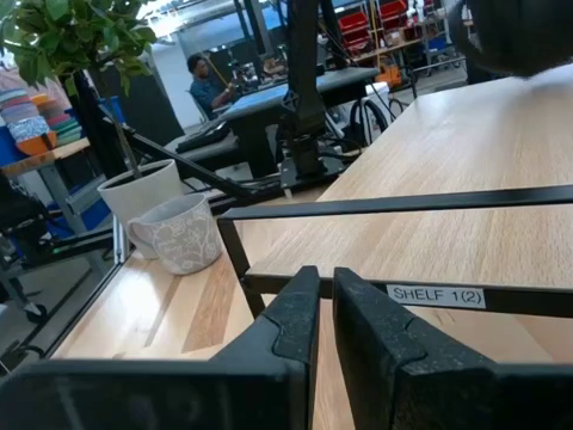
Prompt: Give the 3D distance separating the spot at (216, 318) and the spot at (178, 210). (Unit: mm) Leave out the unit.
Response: 284

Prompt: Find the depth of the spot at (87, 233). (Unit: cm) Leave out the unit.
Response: 92.8

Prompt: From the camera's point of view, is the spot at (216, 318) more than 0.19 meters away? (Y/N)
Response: Y

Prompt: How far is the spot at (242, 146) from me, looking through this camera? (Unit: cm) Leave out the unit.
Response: 145.1

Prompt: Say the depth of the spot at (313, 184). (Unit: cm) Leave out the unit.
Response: 74.3

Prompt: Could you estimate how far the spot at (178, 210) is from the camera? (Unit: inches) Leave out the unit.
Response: 27.1

